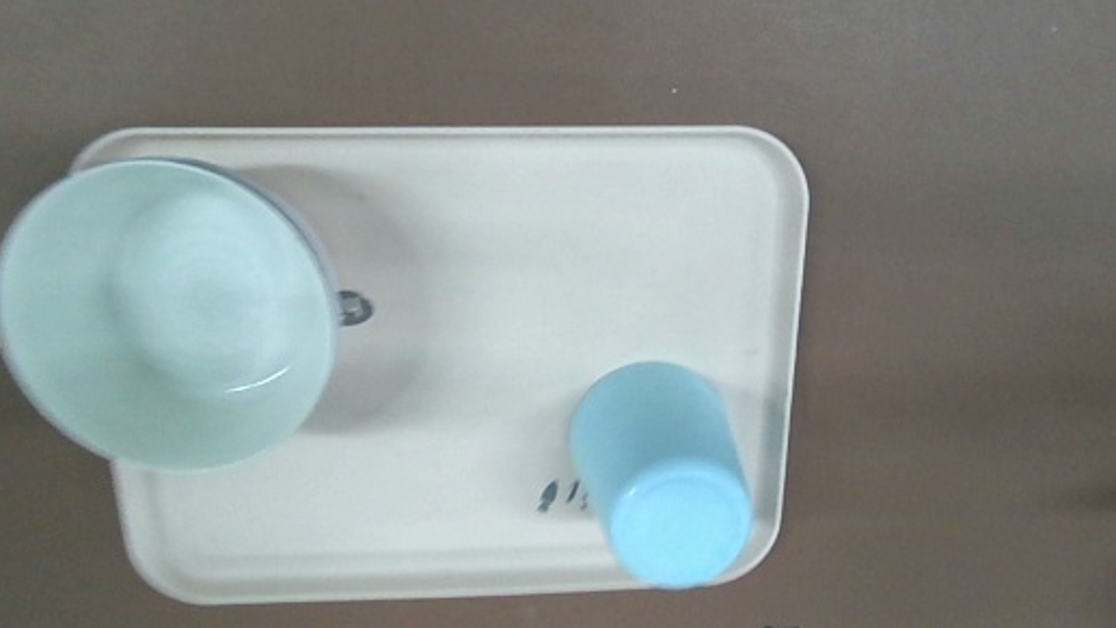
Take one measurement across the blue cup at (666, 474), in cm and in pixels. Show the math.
Real size ~ 6.0 cm
Endpoints: (588, 496), (737, 455)
Size in pixels = sqrt((737 - 588)**2 + (496 - 455)**2) = 155 px
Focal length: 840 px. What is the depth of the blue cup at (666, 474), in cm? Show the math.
Distance from the camera = focal length * real size / size in pixels = 840 * 6.0 / 155 = 32.5 cm
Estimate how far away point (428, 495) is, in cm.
39.4
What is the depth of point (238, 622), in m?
0.408
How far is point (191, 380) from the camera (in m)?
0.350
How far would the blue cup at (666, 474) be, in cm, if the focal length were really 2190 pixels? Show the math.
Distance from the camera = focal length * real size / size in pixels = 2190 * 6.0 / 155 = 84.8 cm
